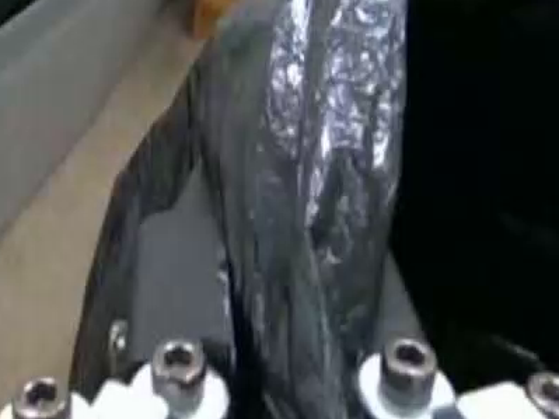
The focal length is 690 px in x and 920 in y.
depth reading for the spot at pixel (307, 304) (centimeters) = 9.8
distance camera to the spot at pixel (163, 181) (centimeters) = 13.6
Distance (the spot at pixel (306, 10), the spot at pixel (163, 181)) (centimeters) = 3.8
distance between the spot at pixel (307, 304) and the spot at pixel (203, 373) (centimeters) = 1.7
